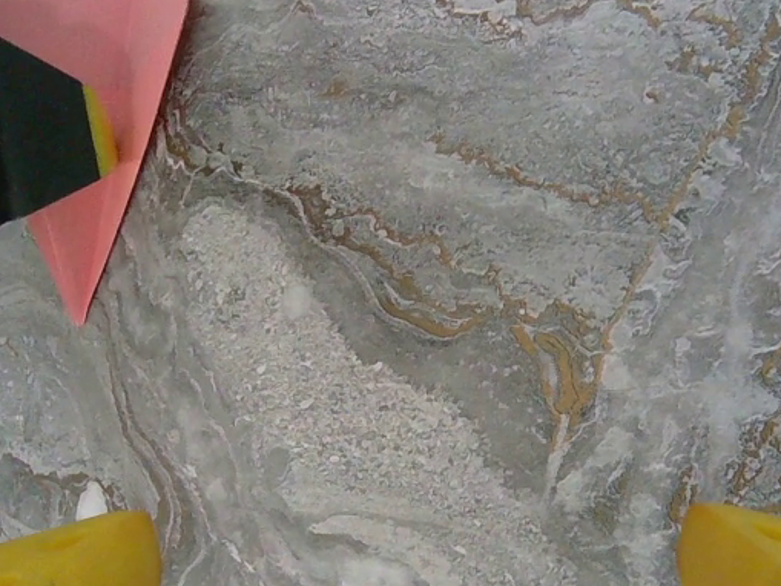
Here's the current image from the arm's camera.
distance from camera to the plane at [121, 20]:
0.269 m
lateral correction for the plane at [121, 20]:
Left
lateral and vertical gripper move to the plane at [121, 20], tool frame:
Left: 0.132 m, then up: 0.076 m
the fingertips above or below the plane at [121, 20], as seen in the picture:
Below
